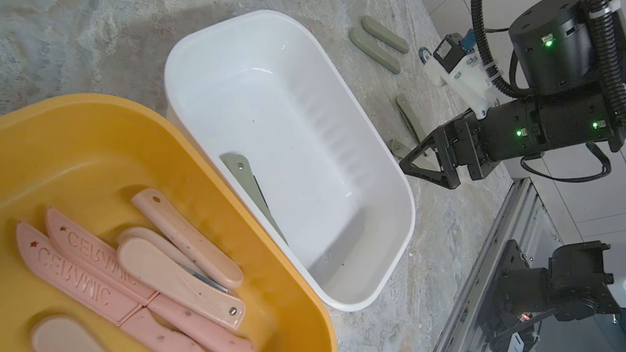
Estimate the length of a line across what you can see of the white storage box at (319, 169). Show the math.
True size ≈ 24.4 cm
Opposite edges: (201, 30), (397, 261)
Size in the image = √((397 - 201)² + (261 - 30)²) = 303 px
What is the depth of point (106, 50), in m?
0.244
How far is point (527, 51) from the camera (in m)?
0.239
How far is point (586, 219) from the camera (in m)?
0.664
